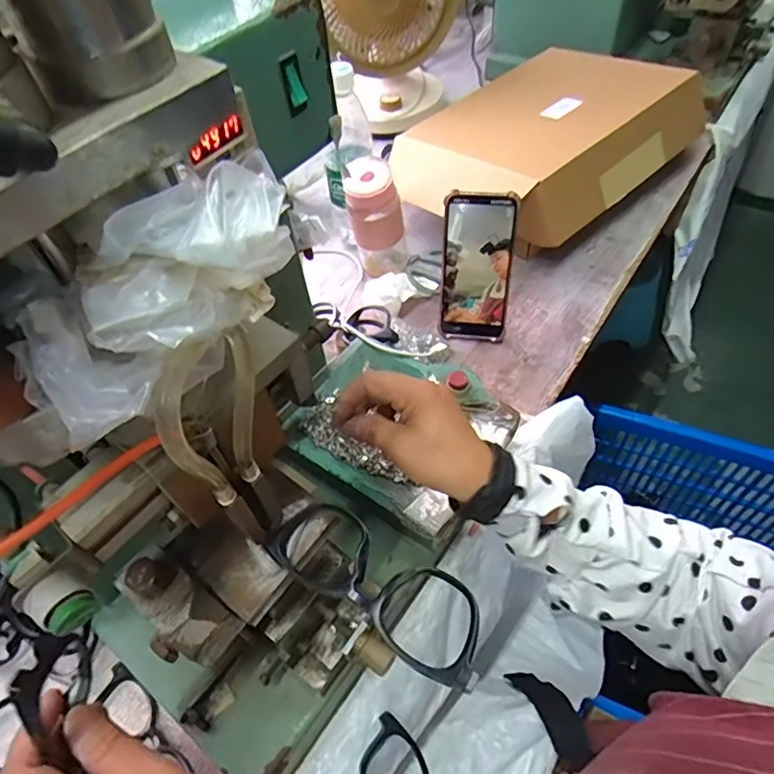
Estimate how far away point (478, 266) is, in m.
0.61
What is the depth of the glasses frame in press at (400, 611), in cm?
28.9
